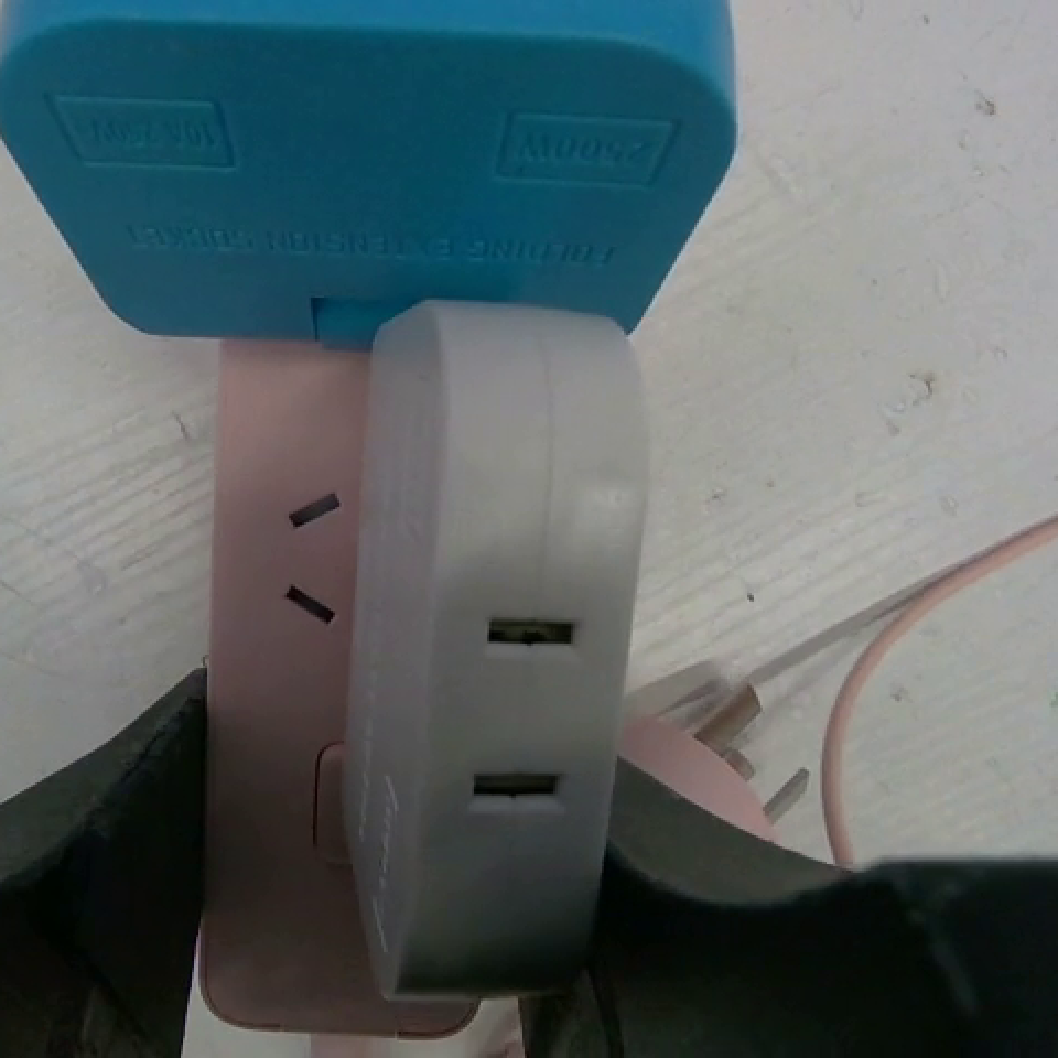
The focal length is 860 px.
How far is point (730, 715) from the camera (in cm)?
16.1
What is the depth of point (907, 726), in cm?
16.3
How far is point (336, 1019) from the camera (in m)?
0.124
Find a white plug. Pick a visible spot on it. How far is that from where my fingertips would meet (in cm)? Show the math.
Where the fingertips would meet: pixel (361, 678), depth ≈ 14.8 cm
White plug: pixel (505, 486), depth ≈ 6.9 cm
Forward = object depth - fingertip depth = 6.9 - 14.8 = -7.9 cm
Right of the fingertips ≈ 1.6 cm
Down from the fingertips ≈ -2.8 cm
Total distance = √(forward² + right² + down²) = √((-7.9)² + 1.6² + (-2.8)²) = 8.5 cm
